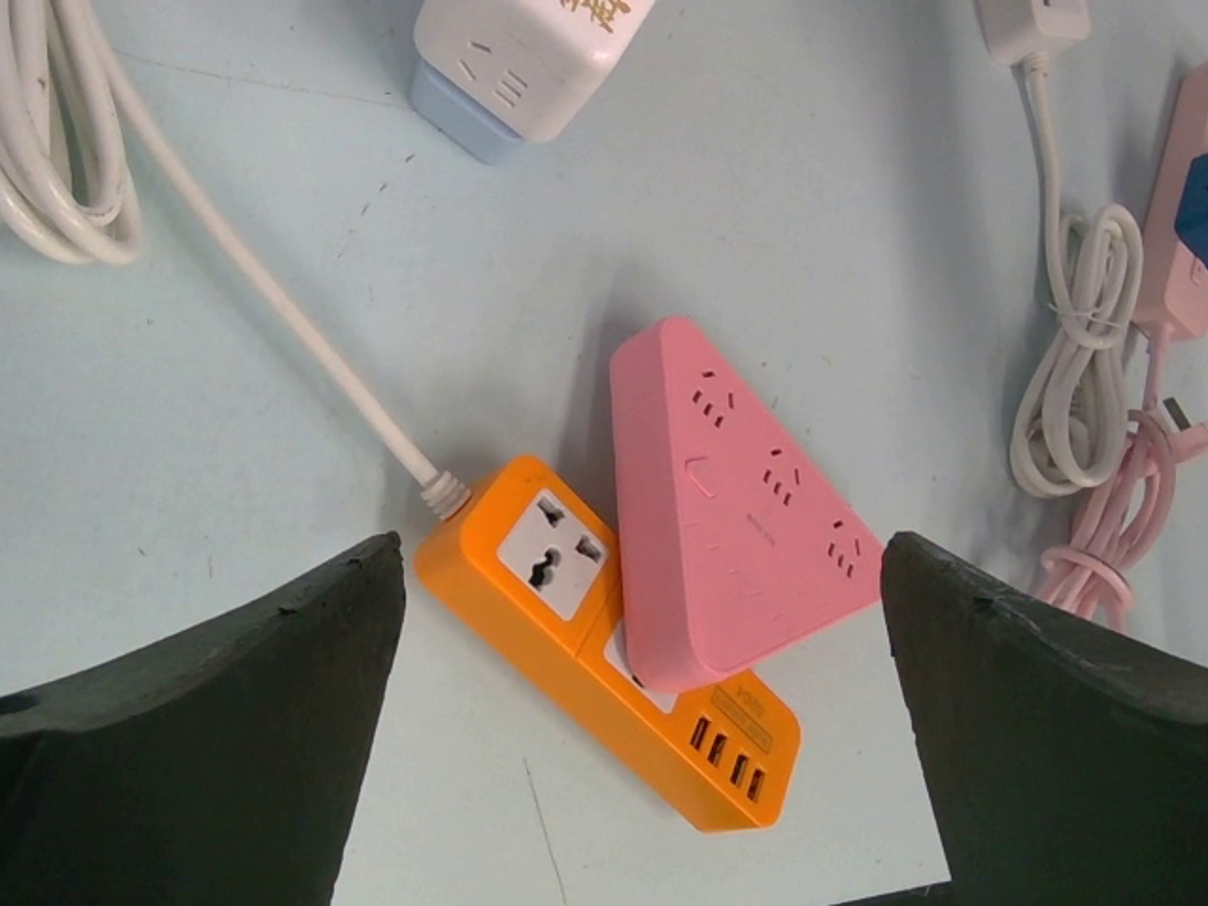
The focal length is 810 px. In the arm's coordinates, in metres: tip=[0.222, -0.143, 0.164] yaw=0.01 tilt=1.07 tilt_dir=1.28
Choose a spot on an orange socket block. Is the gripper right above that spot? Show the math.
Orange socket block: at (518, 567)
Going straight down, the gripper lands at: (474, 557)
Offset right in the picture ≈ 0.015 m
Offset up in the picture ≈ -0.003 m
Picture right, in the arm's axes = (cos(yaw), sin(yaw)) = (cos(0.01), sin(0.01)) = (1.000, 0.010)
Picture up, in the arm's axes = (-sin(yaw), cos(yaw)) = (-0.010, 1.000)
Move = offset right × picture right + offset up × picture up = 0.015 × (1.000, 0.010) + (-0.003) × (-0.010, 1.000) = (0.015, -0.003) m
Goal = tip + move = (0.222, -0.143) + (0.015, -0.003) = (0.237, -0.146) m
Distance to move = √(0.015² + (-0.003)²) = 0.015 m
Lined up (within 0.02 m)? 0.015 < 0.02, so yes
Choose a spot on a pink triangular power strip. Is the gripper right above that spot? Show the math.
Pink triangular power strip: at (752, 555)
Going straight down, the gripper lands at: (474, 557)
Offset right in the picture ≈ 0.098 m
Offset up in the picture ≈ -0.001 m
Picture right, in the arm's axes = (cos(yaw), sin(yaw)) = (cos(0.01), sin(0.01)) = (1.000, 0.010)
Picture up, in the arm's axes = (-sin(yaw), cos(yaw)) = (-0.010, 1.000)
Move = offset right × picture right + offset up × picture up = 0.098 × (1.000, 0.010) + (-0.001) × (-0.010, 1.000) = (0.098, 0.000) m
Goal = tip + move = (0.222, -0.143) + (0.098, 0.000) = (0.320, -0.143) m
Distance to move = √(0.098² + 0.000²) = 0.098 m
Lined up (within 0.02 m)? 0.098 ≥ 0.02, so no
